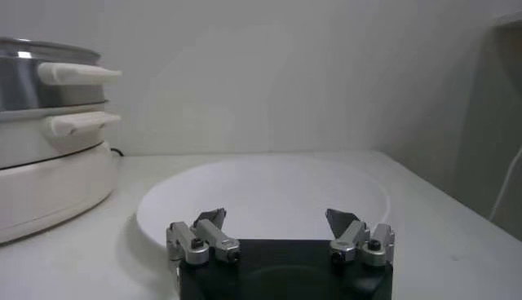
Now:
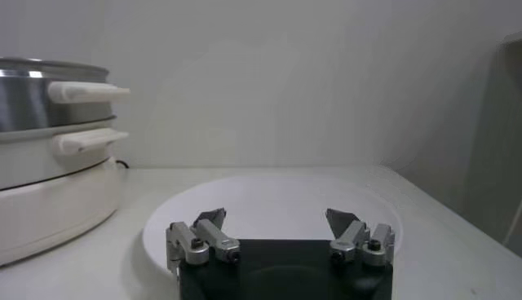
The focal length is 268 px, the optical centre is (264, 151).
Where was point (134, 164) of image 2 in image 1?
[128, 152]
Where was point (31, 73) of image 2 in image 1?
[20, 54]
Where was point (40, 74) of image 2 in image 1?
[29, 55]
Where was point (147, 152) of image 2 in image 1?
[141, 140]
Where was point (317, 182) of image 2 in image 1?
[310, 165]
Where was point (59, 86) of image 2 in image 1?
[50, 67]
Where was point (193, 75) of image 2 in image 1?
[186, 61]
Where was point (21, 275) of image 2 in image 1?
[18, 253]
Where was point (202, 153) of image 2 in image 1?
[196, 140]
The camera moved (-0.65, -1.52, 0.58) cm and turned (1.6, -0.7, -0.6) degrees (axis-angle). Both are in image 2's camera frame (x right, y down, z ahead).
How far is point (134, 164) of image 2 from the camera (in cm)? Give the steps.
Same point in image 1: (128, 152)
Lens distortion: small
With the camera's turn undone = (128, 152) rotated by (-1.6, 0.7, 0.6) degrees = (132, 158)
Parallax in y = 158 - 164 = -6 px, too small to triangulate
Depth by eye: about 67.1 cm
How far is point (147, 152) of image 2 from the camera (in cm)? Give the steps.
Same point in image 1: (141, 140)
Lens distortion: small
With the camera's turn undone = (141, 140) rotated by (-1.6, 0.7, 0.6) degrees = (145, 146)
Parallax in y = 146 - 152 = -6 px, too small to triangulate
Depth by eye: about 66.4 cm
